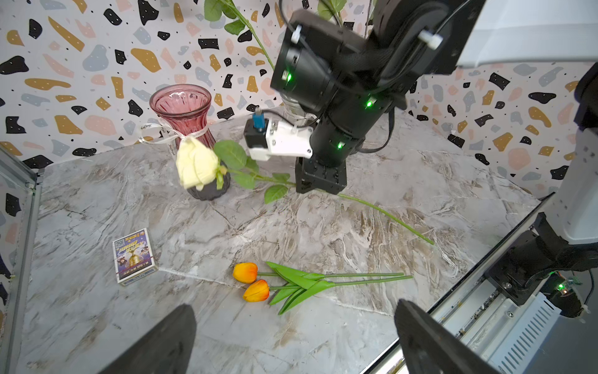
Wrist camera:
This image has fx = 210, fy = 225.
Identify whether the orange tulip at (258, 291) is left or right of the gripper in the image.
Left, that's it.
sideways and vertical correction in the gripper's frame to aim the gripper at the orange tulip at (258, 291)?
Go 0.062m left and 0.210m down.
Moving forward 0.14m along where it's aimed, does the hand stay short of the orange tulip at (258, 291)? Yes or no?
Yes
